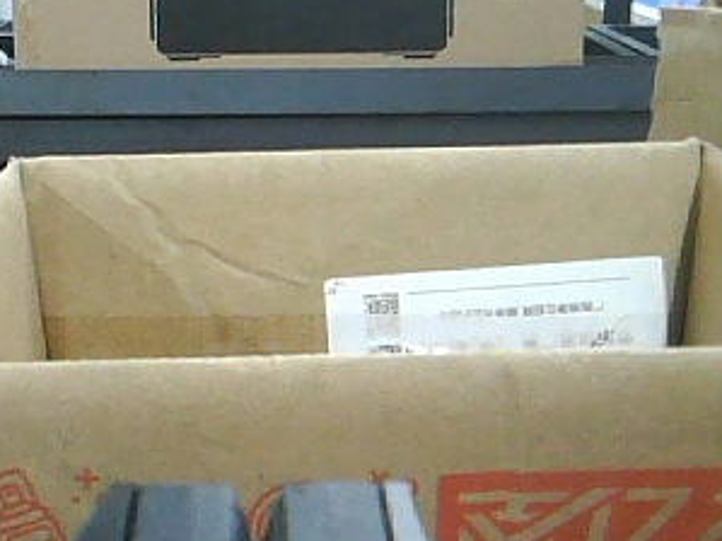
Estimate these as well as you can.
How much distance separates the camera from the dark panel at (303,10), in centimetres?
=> ~95.6 centimetres
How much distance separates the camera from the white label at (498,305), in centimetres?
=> ~35.3 centimetres
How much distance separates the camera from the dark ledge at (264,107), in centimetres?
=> ~94.3 centimetres
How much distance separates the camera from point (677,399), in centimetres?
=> ~22.2 centimetres
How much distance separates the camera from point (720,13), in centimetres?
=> ~38.1 centimetres
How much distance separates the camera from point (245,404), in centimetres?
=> ~21.9 centimetres
